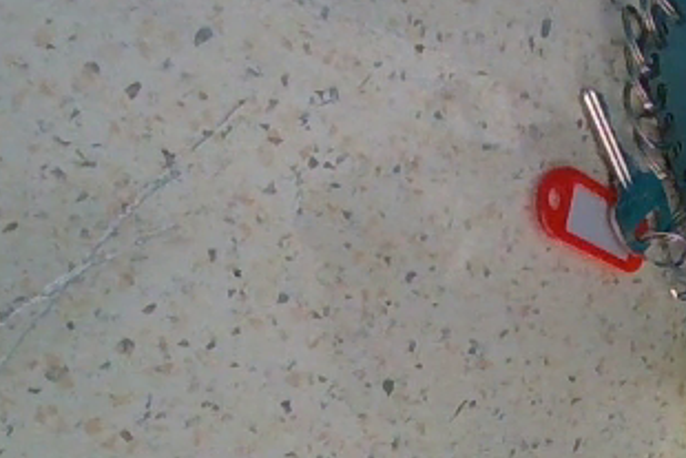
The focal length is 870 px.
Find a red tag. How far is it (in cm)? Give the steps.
Pixel: (572, 200)
Edges: (577, 249), (607, 186)
Apparent size = √((607 − 577)² + (249 − 186)²) = 70 px
Real size ≈ 2.1 cm
Distance from the camera = focal length × real size / apparent size = 870 × 2.1 / 70 = 26.1 cm
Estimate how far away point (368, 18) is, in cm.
20.5
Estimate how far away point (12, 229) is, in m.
0.167
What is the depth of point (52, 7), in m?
0.166
